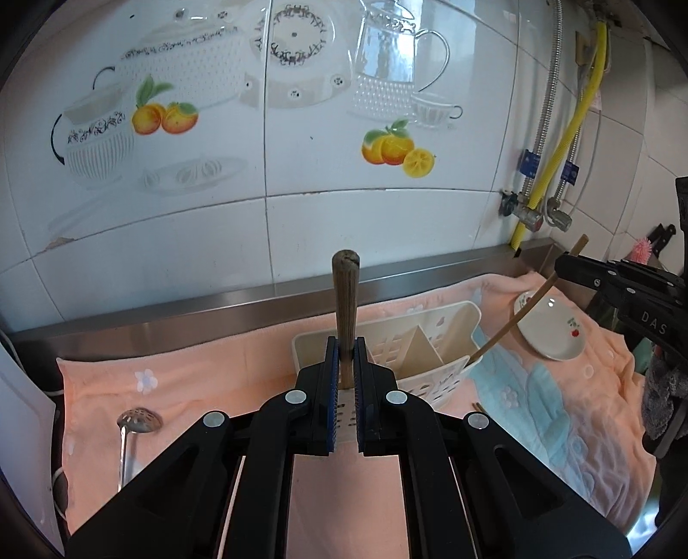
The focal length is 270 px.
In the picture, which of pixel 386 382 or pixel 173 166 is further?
pixel 173 166

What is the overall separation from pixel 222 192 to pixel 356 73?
172 millimetres

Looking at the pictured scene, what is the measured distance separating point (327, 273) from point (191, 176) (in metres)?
0.20

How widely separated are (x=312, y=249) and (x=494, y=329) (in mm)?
358

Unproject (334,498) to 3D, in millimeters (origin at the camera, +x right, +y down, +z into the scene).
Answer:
(-13, 235, 210)

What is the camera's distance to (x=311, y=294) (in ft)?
1.02

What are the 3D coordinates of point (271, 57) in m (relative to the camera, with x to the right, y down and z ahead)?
(-0.064, -0.189, 0.161)

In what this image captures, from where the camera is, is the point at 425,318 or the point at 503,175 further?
the point at 503,175

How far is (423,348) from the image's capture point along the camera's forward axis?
26.1 centimetres

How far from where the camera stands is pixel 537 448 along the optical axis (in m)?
0.24

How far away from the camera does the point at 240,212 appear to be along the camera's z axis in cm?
24.3

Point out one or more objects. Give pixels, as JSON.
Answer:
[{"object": "chopstick", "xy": [345, 301]}]

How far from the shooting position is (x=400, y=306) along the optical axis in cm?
37.8

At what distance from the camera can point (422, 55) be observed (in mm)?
198

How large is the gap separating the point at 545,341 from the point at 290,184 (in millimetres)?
510

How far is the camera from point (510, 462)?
45 mm

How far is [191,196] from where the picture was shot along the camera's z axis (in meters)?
0.21

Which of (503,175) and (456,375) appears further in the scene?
(503,175)
